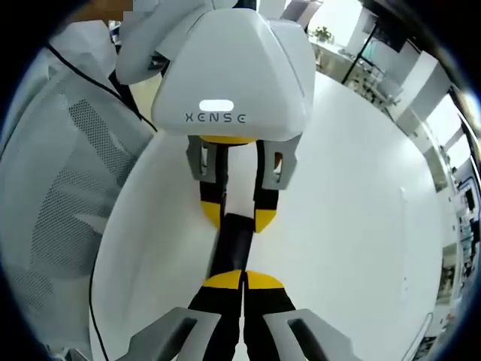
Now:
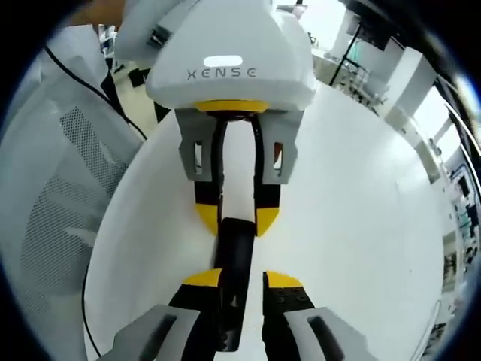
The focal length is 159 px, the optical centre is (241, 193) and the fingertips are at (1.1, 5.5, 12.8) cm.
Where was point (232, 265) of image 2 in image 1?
[231, 258]
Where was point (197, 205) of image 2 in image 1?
[201, 202]
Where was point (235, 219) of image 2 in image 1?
[236, 215]
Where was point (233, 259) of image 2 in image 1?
[232, 251]
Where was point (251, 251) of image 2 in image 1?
[249, 246]
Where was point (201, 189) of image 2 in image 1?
[205, 188]
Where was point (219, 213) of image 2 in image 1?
[222, 209]
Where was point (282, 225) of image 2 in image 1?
[280, 223]
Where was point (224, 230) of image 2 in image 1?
[225, 225]
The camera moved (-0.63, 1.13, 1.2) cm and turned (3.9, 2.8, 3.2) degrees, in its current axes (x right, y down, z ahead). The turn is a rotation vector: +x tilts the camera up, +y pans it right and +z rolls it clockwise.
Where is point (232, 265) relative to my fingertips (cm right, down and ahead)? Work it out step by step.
Match in image 1: (231, 258)
Lens distortion: small
Without the rotation = (231, 258) rotated by (-3.9, -2.8, -3.2) degrees = (227, 272)
Shift in y = 272 - 265 = 7 px, too small to triangulate
Depth by eye: about 14.2 cm
Right of the camera: about -0.8 cm
Down from the camera: about 7.0 cm
From the fingertips = (right, down, depth) - fingertips = (-0.8, 7.0, 14.2) - (1.1, 5.5, 12.8) = (-1.9, 1.5, 1.4) cm
Between the fingers? maybe
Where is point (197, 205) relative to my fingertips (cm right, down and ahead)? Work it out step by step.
Match in image 1: (201, 202)
Lens distortion: small
Without the rotation = (201, 202) rotated by (-3.9, -2.8, -3.2) degrees = (193, 216)
Shift in y = 216 - 205 = 11 px
Pixels from centre = 216 - 193 = 23 px
Depth = (focal length * move down - pixels from centre * move ahead) / shift = (159 * 1.13 - 23 * 1.2) / 11 = (179.67 - 27.6) / 11 = 152.07 / 11 = 13.8 cm
Right of the camera = (x - centre x) * depth / focal length = (197 - 241) * 13.8 / 159 = -3.8 cm
Down from the camera = (y - centre y) * depth / focal length = (205 - 193) * 13.8 / 159 = 1.0 cm
From the fingertips = (right, down, depth) - fingertips = (-3.8, 1.0, 13.8) - (1.1, 5.5, 12.8) = (-4.9, -4.5, 1.0) cm
Between the fingers? no
